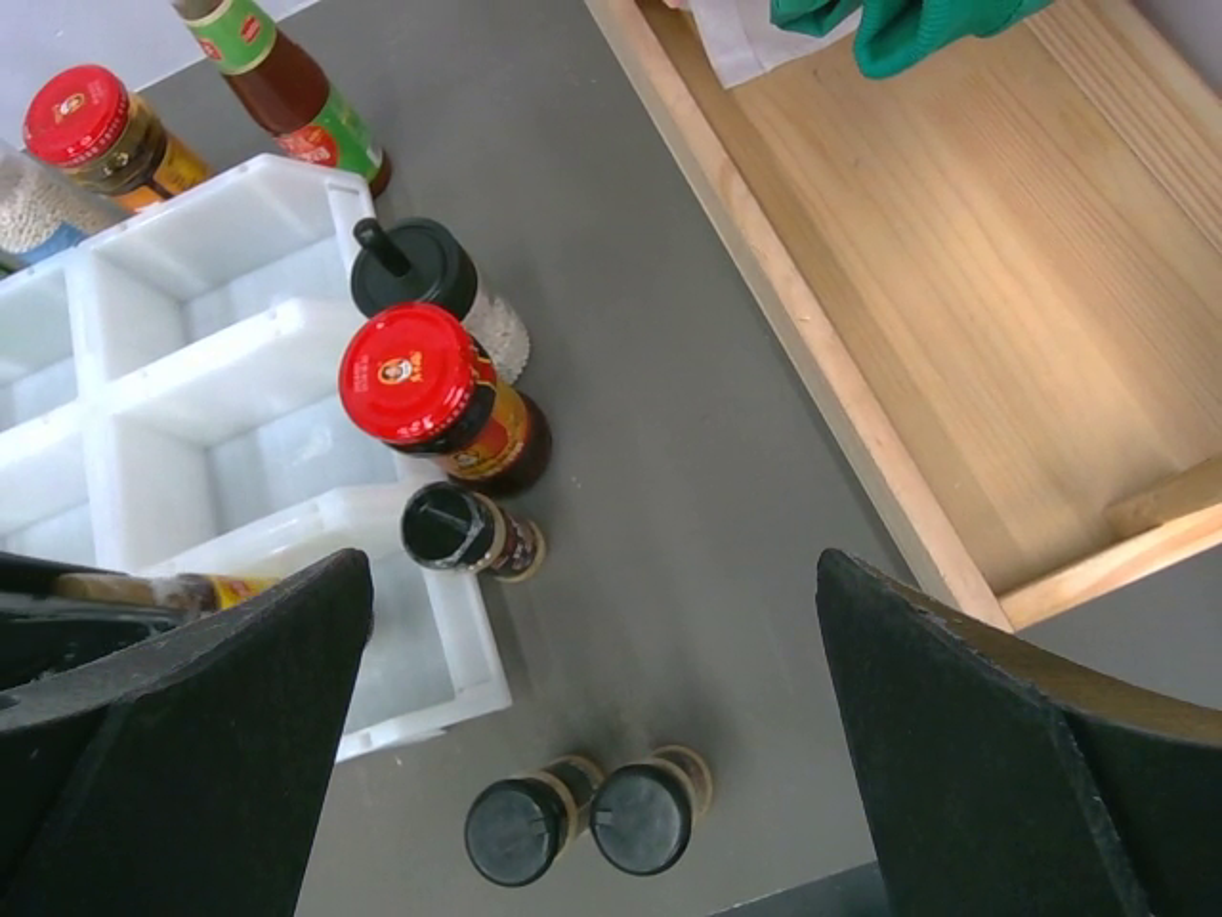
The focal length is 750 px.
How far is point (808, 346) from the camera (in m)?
0.385
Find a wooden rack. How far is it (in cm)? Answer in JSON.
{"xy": [955, 289], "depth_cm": 42.1}
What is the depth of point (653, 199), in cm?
48.5
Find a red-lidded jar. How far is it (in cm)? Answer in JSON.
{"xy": [411, 373], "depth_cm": 33.2}
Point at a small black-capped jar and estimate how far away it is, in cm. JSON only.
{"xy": [449, 526], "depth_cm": 34.0}
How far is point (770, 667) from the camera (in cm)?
39.7
